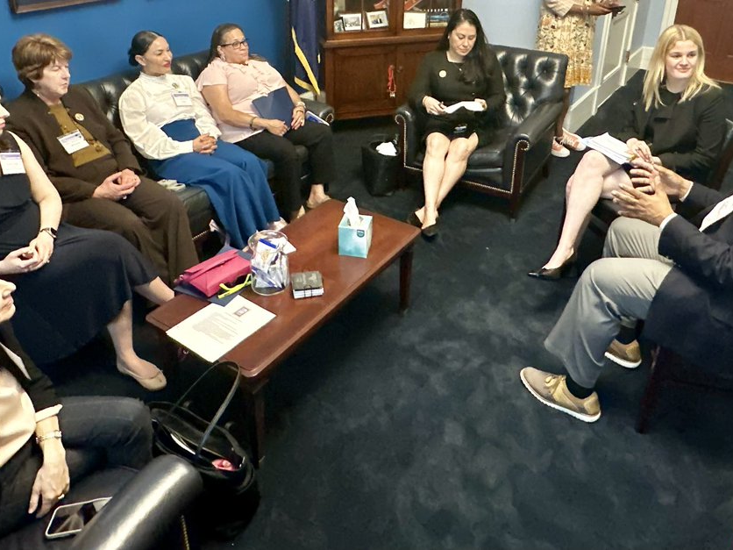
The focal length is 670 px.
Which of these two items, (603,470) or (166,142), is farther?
(166,142)

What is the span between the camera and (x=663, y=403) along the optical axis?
2.40 meters

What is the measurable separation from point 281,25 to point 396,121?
1.47 meters

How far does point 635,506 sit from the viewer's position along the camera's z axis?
2.02m

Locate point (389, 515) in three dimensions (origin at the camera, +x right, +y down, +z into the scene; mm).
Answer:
(71, 724, 2007)

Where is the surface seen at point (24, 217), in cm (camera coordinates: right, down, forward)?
(-122, -20, 242)

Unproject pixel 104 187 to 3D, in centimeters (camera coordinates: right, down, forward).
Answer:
(-109, -37, 284)

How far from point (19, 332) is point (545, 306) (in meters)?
2.10

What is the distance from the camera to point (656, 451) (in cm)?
221

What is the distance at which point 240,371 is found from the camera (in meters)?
1.96

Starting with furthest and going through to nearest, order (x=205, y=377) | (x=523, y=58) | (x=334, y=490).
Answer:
(x=523, y=58)
(x=205, y=377)
(x=334, y=490)

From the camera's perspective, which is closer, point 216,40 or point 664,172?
point 664,172

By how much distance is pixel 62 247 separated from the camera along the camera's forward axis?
2.45 metres

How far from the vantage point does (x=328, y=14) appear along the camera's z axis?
14.4 ft

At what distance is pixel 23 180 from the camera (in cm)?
242

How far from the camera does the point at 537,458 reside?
7.21 feet

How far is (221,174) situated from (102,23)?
1.06 meters

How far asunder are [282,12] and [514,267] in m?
2.52

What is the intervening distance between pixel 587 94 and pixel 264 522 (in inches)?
166

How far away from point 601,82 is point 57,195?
4.27 m

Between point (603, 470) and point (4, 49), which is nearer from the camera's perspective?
point (603, 470)

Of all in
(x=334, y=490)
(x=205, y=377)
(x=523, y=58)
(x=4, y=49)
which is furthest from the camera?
(x=523, y=58)

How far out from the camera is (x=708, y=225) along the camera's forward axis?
7.15ft
